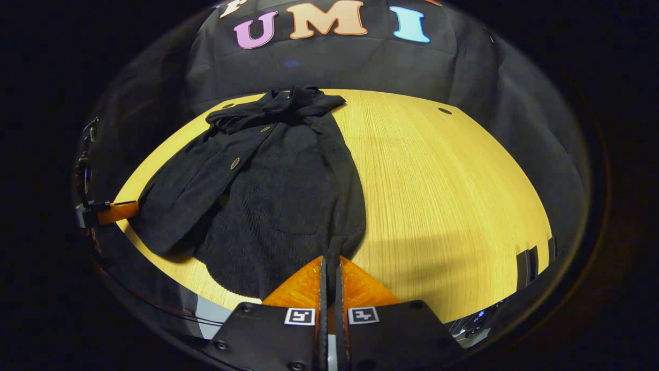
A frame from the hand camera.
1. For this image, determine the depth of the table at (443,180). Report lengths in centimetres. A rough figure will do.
Roughly 22 cm from the viewpoint.
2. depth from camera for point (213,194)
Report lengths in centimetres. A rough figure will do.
Approximately 19 cm.
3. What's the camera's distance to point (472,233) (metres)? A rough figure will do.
Maybe 0.15 m.
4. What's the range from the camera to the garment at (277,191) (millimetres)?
Maybe 200 mm.
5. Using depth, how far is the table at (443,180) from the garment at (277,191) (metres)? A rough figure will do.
Around 0.23 m.
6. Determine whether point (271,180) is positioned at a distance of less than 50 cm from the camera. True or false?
True
